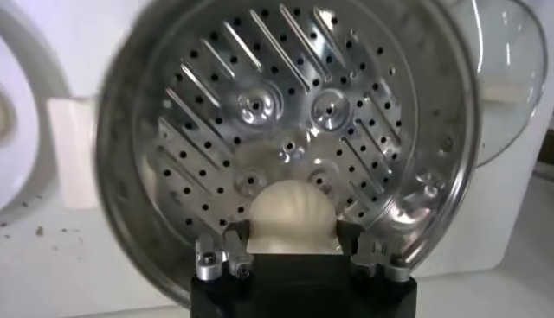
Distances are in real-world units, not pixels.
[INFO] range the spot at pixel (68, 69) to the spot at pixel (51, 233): 221 millimeters.
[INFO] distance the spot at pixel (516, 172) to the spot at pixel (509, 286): 224 millimeters.
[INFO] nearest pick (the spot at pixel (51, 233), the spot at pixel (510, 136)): The spot at pixel (51, 233).
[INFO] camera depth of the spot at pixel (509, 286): 550 millimeters.
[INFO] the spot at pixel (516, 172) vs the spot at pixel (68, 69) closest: The spot at pixel (68, 69).
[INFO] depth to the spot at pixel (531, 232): 739 millimeters.
